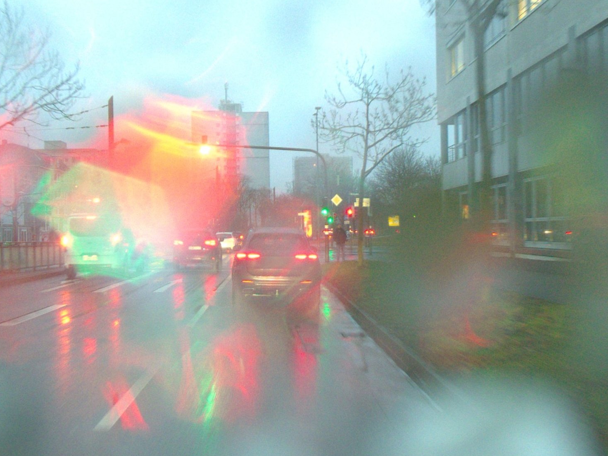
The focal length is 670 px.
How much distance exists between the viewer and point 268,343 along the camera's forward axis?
12.9 m

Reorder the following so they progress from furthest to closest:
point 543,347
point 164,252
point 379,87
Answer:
point 164,252 > point 379,87 > point 543,347

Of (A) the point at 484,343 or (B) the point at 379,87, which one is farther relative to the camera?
(B) the point at 379,87

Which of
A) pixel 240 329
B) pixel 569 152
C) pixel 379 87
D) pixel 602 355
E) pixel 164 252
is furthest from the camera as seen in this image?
pixel 164 252

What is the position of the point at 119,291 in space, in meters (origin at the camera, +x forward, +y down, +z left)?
(21.88, 1.98, 6.05)

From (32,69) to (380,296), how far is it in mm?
14578

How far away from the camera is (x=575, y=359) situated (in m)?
6.24

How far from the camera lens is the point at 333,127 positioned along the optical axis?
21648 mm

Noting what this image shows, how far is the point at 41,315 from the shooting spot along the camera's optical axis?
41.3 feet

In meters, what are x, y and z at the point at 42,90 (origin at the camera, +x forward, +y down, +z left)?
(22.06, -4.33, 8.63)

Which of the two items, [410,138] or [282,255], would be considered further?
[410,138]

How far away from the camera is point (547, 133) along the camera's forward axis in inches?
919

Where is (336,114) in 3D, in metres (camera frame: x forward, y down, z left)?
(23.05, -3.73, -1.12)

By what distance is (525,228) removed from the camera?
1015 inches

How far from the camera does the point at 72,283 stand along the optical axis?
21625mm

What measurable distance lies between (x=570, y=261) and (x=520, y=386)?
54.6 ft

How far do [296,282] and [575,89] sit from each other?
12.4 metres

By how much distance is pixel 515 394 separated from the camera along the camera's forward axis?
18.7 ft

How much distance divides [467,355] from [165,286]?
12482mm

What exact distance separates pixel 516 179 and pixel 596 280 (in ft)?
42.7

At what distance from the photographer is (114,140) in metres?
35.9

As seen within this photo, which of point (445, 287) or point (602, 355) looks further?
point (445, 287)

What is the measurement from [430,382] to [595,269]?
37.1 feet
